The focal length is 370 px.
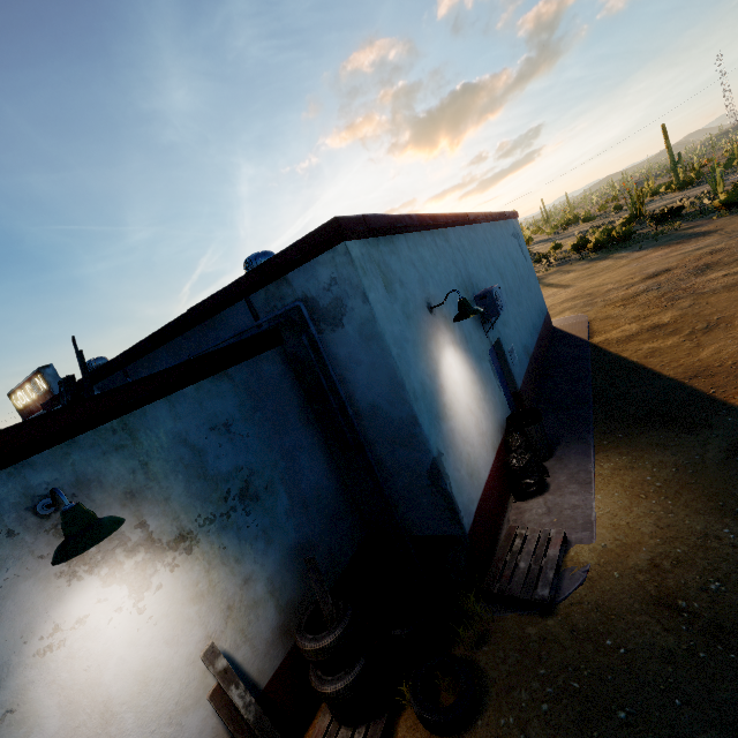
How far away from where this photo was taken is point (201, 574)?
11.9 ft

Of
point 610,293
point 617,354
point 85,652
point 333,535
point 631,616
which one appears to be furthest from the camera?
point 610,293

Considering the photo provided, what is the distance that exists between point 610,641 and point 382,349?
3841 millimetres

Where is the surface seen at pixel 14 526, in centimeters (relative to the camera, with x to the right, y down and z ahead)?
(-259, 115, 270)

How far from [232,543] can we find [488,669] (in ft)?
10.00

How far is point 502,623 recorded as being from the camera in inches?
172

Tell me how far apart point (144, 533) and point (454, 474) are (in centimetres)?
360

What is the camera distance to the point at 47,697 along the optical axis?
262 centimetres

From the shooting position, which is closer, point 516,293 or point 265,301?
point 265,301

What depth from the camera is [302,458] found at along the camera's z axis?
5035 millimetres

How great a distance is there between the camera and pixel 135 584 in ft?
10.5

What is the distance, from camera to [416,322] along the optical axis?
17.1 feet

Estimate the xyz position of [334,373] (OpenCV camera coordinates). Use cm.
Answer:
(-44, 5, 482)

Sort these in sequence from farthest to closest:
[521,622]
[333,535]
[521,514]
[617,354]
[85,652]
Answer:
[617,354]
[521,514]
[333,535]
[521,622]
[85,652]

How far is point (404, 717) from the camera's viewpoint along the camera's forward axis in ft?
12.6

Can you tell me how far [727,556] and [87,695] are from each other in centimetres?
620

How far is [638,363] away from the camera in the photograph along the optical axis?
30.8ft

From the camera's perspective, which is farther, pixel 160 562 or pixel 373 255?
pixel 373 255

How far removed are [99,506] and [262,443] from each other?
1.75 m

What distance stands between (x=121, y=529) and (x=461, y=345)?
17.3 ft

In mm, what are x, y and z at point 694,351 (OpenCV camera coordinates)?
(7794, -428, 8828)

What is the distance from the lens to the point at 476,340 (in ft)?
23.4

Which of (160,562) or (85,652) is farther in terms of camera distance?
(160,562)
